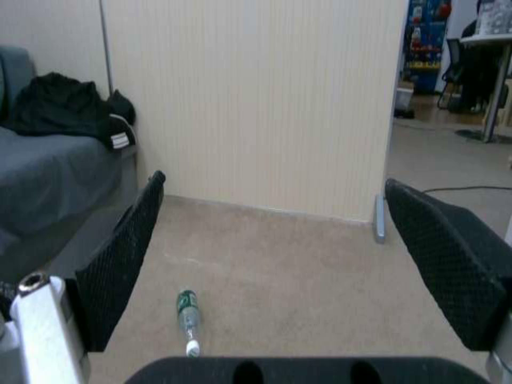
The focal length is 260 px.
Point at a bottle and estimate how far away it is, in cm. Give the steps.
Location: (189, 319)
Endpoints: (179, 324), (200, 322)
Apparent size = sqrt((200 - 179)^2 + (324 - 322)^2) = 21 px
Actual size: about 5.3 cm
Distance = focal length * actual size / apparent size = 260 * 5.3 / 21 = 65.6 cm
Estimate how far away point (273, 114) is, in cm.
116.9
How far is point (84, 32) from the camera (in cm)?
126.2
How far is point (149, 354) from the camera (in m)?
0.645
